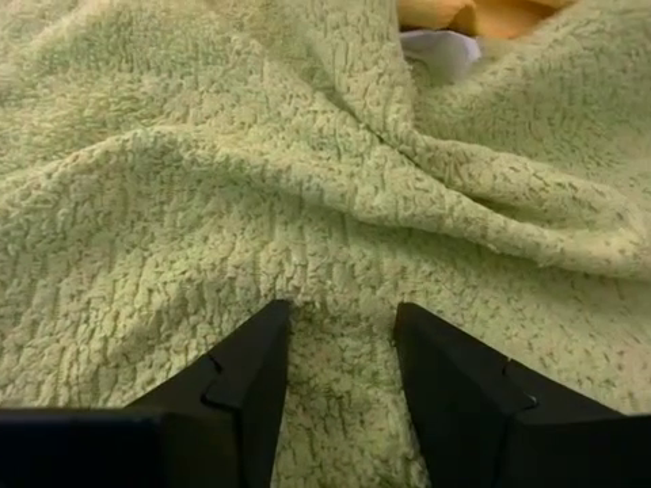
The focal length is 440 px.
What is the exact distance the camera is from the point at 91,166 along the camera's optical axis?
11.4 centimetres

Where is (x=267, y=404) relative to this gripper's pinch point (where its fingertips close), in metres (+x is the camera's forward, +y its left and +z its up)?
(-0.033, 0.016, -0.008)

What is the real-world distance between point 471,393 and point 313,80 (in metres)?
0.101

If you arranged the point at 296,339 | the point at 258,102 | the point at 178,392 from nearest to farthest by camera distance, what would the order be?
the point at 178,392
the point at 296,339
the point at 258,102

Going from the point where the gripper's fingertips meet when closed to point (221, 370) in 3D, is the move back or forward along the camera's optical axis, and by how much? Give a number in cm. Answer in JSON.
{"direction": "back", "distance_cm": 4.2}

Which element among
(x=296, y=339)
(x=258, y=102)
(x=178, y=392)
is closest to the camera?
(x=178, y=392)

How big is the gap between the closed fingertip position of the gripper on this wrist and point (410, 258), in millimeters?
23

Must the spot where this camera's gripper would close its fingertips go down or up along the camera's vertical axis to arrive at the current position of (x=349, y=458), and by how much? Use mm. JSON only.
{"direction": "down", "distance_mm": 26}

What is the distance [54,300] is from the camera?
0.105 m

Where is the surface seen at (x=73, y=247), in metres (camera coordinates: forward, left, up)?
(0.110, 0.065, -0.001)

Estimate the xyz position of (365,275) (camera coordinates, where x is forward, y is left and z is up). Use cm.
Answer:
(10.9, -1.0, -0.8)

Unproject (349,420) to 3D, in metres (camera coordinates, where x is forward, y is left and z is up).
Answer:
(0.097, -0.005, -0.039)

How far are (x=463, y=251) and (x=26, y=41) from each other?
15.5 centimetres

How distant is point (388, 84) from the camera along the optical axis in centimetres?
12.2

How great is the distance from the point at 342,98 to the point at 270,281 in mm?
58

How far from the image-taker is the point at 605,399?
10.2 centimetres

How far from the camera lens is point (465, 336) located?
0.086 m

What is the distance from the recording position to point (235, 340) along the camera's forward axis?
8.0 centimetres

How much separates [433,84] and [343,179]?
1.94 inches

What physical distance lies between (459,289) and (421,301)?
0.035 ft

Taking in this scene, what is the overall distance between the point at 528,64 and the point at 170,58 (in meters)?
0.108

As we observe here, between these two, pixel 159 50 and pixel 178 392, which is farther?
pixel 159 50

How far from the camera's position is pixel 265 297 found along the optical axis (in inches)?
4.16

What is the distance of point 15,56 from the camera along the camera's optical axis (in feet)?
0.455

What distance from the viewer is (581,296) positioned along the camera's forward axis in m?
0.114

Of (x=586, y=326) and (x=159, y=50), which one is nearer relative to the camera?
(x=586, y=326)

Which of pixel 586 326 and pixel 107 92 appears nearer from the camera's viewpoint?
pixel 586 326
